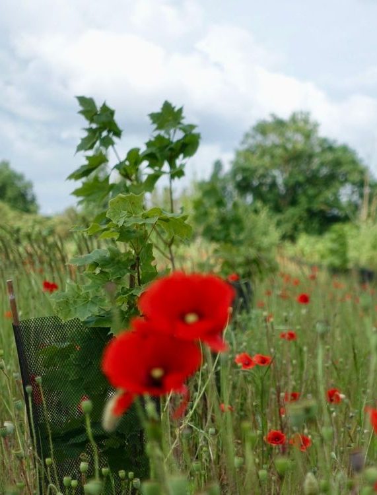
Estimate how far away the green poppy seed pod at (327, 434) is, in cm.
102.9
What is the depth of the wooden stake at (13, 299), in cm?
183.1
